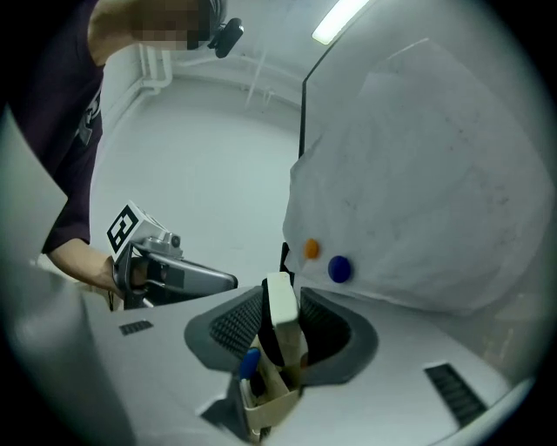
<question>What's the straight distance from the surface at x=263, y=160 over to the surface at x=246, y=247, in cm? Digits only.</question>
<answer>105.4</answer>
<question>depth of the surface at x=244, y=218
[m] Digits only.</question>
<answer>1.378</answer>
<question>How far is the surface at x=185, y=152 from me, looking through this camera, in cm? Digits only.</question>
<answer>118.6</answer>
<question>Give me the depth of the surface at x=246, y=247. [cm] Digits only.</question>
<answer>135.3</answer>
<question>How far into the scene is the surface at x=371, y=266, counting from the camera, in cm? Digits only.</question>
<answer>9.8</answer>
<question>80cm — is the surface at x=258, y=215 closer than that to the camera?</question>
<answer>No.</answer>
